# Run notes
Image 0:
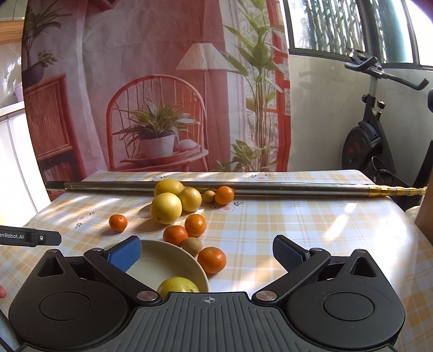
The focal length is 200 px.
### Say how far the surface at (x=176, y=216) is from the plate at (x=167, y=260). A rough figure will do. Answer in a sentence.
The 3D distance between the surface at (x=176, y=216) and the plate at (x=167, y=260) comes to 96 millimeters.

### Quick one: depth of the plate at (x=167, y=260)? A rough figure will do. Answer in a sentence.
Along the camera's viewing axis, the plate at (x=167, y=260) is 255 millimeters out.

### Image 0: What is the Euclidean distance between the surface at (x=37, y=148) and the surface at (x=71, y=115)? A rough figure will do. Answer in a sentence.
The surface at (x=71, y=115) lies at a distance from the surface at (x=37, y=148) of about 193 millimeters.

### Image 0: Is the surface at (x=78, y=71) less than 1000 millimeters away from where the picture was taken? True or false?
True.

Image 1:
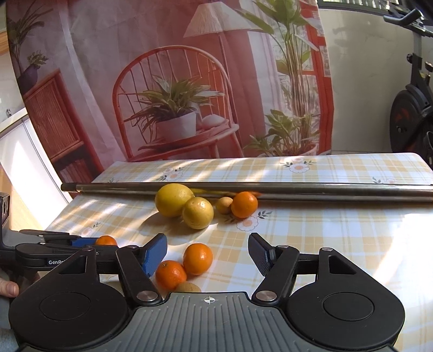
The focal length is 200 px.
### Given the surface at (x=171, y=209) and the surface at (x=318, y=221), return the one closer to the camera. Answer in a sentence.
Measured from the camera, the closer of the surface at (x=171, y=209) and the surface at (x=318, y=221) is the surface at (x=318, y=221).

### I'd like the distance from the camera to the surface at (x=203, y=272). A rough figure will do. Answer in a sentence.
The camera sees the surface at (x=203, y=272) at a depth of 218 millimeters.

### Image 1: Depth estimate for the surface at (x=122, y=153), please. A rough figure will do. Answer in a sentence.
The camera sees the surface at (x=122, y=153) at a depth of 670 millimeters.

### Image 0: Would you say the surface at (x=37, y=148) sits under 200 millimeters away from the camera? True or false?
False.

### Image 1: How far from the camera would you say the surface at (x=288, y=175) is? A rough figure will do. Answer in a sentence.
Along the camera's viewing axis, the surface at (x=288, y=175) is 340 millimeters out.

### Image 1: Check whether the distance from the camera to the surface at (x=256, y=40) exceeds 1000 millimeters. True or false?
False.

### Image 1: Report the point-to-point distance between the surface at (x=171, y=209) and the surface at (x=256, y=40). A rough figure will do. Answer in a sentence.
The Euclidean distance from the surface at (x=171, y=209) to the surface at (x=256, y=40) measures 642 millimeters.

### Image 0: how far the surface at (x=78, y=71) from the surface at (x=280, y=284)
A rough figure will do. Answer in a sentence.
Going straight from the surface at (x=78, y=71) to the surface at (x=280, y=284) covers 806 millimeters.

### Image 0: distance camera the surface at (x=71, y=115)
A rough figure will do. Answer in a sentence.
The scene depth at the surface at (x=71, y=115) is 575 millimeters.

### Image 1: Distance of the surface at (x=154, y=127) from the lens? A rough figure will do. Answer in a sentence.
The photo places the surface at (x=154, y=127) at a depth of 643 millimeters.

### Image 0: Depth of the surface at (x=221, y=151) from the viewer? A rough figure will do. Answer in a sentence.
The depth of the surface at (x=221, y=151) is 894 millimeters.

